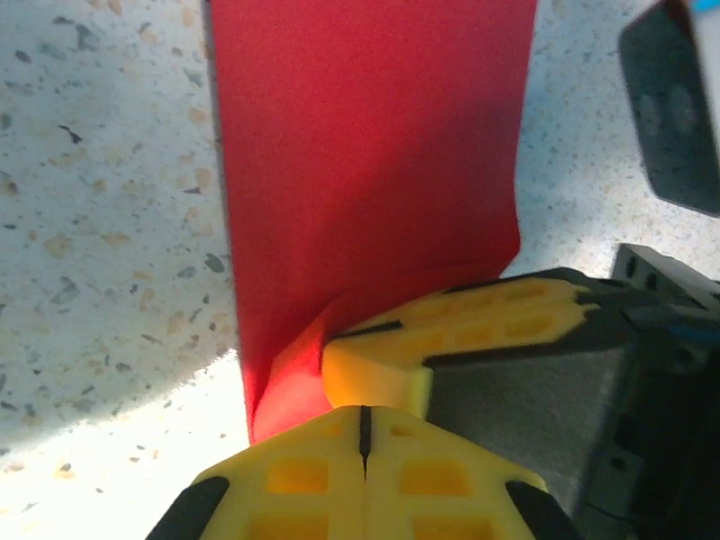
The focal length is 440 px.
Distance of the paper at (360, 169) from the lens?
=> That's 4.2 in.
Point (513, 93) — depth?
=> That's 5.1 in.
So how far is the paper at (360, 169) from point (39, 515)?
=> It comes to 4.0 in.
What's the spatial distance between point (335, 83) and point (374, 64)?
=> ~0.4 in
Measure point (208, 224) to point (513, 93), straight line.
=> It's about 3.8 in.
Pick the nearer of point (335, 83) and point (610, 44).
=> point (335, 83)
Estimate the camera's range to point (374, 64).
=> The camera is 3.9 in from point (374, 64).
